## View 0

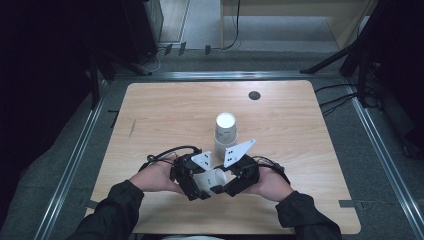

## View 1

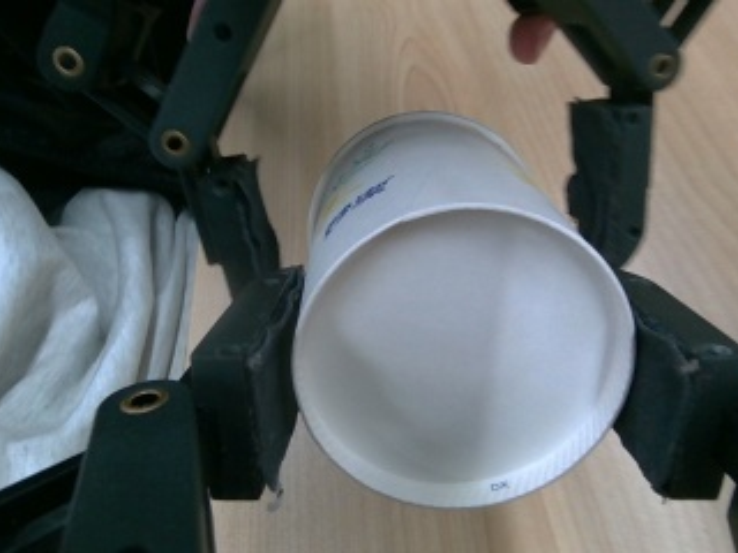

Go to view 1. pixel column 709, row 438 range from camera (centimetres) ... 7
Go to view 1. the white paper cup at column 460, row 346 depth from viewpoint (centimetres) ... 7
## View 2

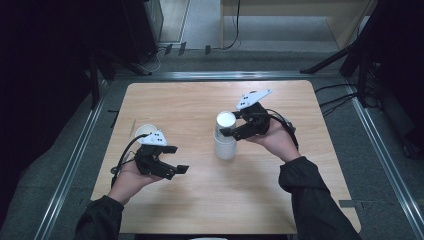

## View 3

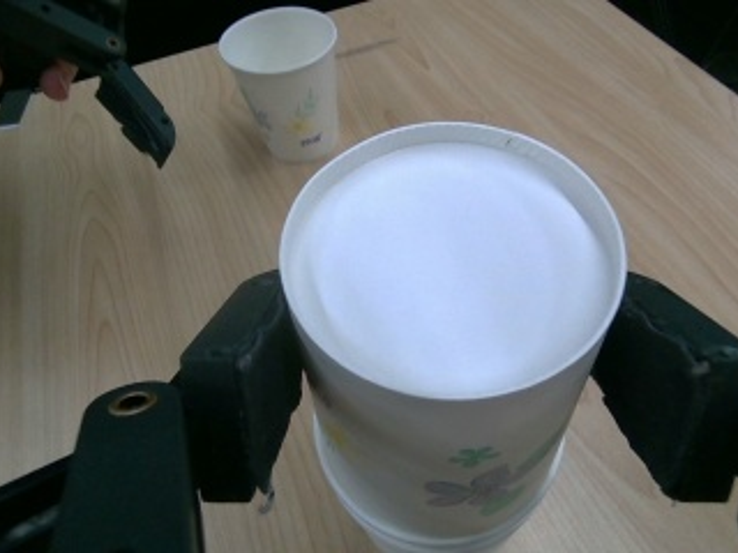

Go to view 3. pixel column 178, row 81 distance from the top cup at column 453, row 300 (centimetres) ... 43
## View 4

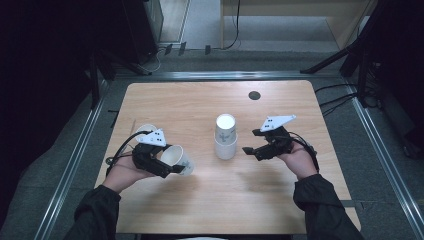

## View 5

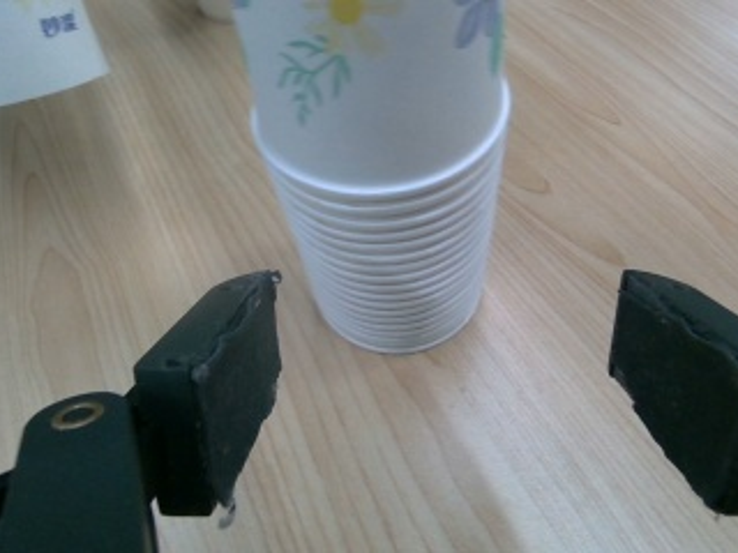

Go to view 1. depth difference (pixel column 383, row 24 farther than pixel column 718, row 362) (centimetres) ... 26
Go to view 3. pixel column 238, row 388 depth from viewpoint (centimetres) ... 7
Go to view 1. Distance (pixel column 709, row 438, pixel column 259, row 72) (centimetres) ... 33
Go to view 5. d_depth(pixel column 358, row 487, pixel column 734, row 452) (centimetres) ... 11
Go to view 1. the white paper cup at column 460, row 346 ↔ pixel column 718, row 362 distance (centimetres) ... 3
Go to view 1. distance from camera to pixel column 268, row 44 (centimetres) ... 34
